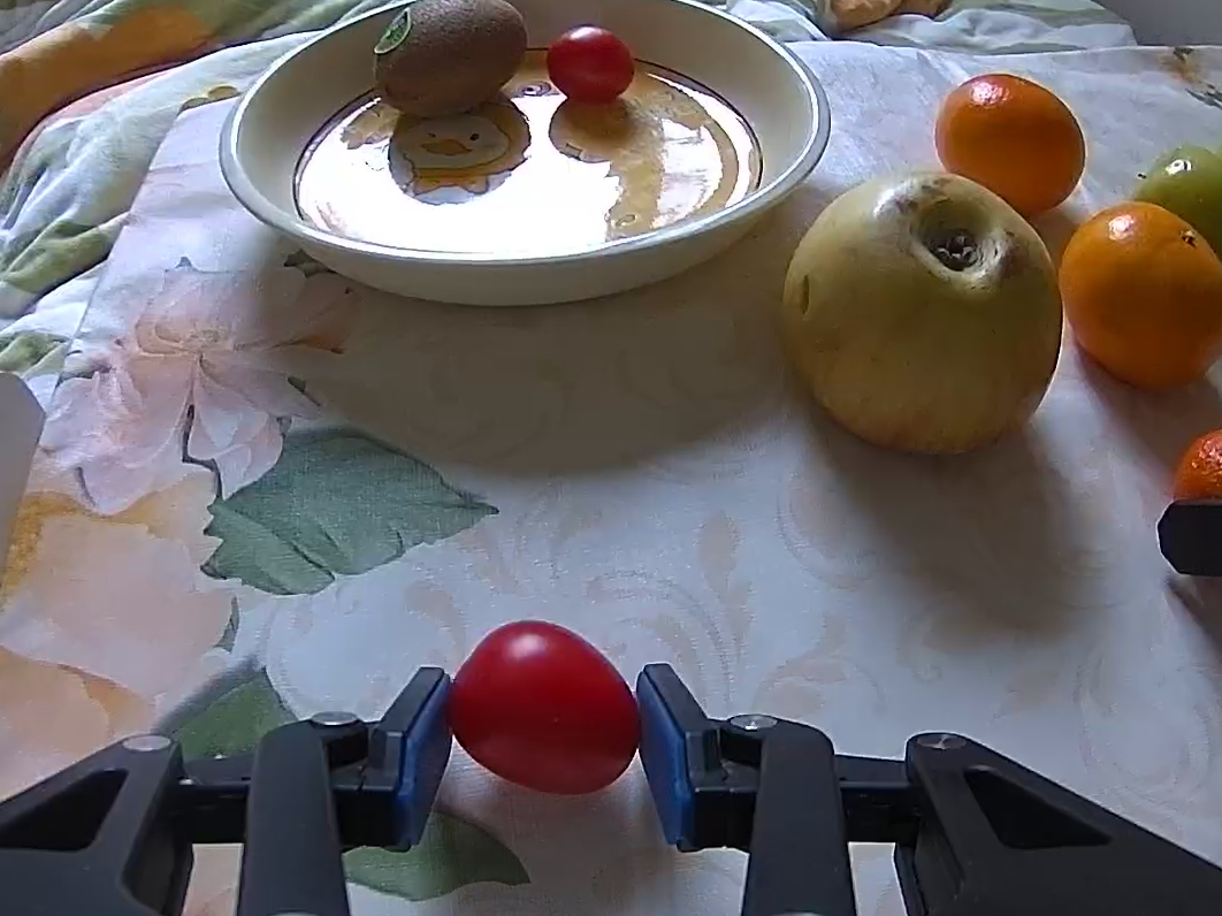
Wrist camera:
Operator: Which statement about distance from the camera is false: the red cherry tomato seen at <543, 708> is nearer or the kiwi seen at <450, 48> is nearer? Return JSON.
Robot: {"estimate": "the kiwi is nearer"}
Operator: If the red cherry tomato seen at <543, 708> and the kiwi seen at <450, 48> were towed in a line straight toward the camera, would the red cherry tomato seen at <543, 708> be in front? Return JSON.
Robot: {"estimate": "yes"}
